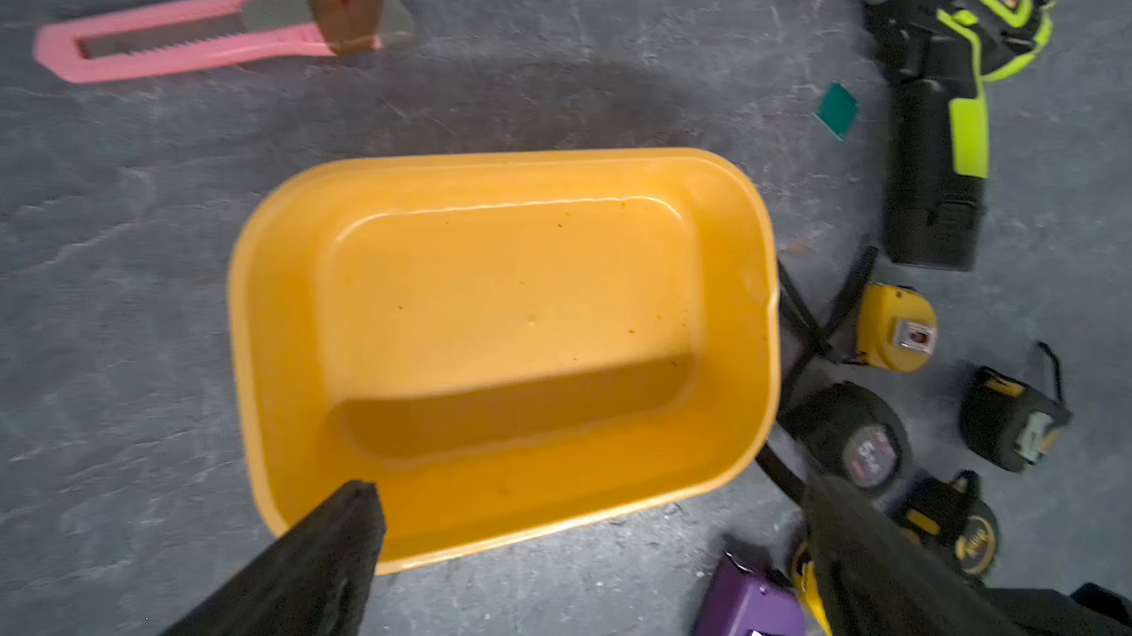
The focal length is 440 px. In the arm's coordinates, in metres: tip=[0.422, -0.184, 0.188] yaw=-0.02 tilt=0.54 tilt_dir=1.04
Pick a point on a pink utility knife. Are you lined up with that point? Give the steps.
Pink utility knife: pixel (208, 28)
Where the gripper would land: (501, 352)
Gap right in the image ≈ -0.137 m
Gap up in the image ≈ 0.155 m
Image right, in the arm's axes = (cos(yaw), sin(yaw)) = (cos(-0.02), sin(-0.02)) = (1.000, -0.020)
Image up, in the arm's axes = (-sin(yaw), cos(yaw)) = (0.020, 1.000)
Move = gap right × image right + gap up × image up = -0.137 × (1.000, -0.020) + 0.155 × (0.020, 1.000) = (-0.134, 0.158) m
New position = tip + move = (0.422, -0.184) + (-0.134, 0.158) = (0.288, -0.026) m
Length of the move = √((-0.134)² + 0.158²) = 0.207 m
Lined up (within 0.02 m)? 0.207 ≥ 0.02, so no
